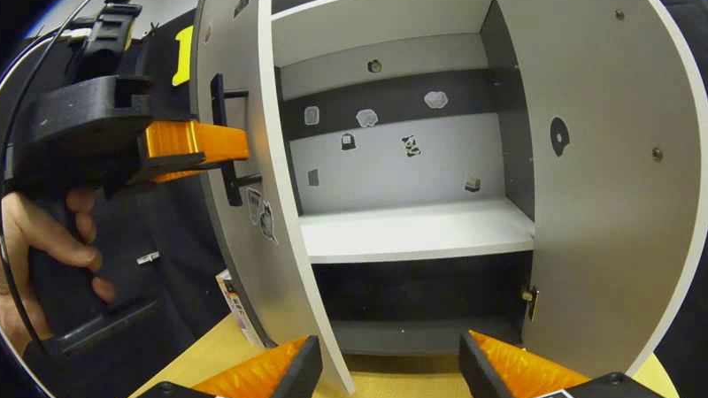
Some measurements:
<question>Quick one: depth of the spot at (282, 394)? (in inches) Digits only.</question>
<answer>2.8</answer>
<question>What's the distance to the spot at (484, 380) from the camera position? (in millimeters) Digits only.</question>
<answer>75</answer>
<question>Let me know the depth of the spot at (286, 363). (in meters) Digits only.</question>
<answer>0.101</answer>
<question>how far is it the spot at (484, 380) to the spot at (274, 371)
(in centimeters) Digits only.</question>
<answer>9.3</answer>
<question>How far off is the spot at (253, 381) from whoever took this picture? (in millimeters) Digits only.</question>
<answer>79</answer>
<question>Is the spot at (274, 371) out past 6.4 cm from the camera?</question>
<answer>Yes.</answer>
